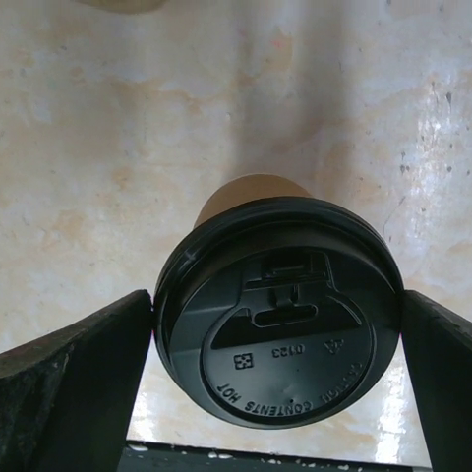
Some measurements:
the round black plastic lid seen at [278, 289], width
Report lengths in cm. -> I'd estimate 7.7 centimetres.
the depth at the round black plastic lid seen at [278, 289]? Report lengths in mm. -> Around 129 millimetres.
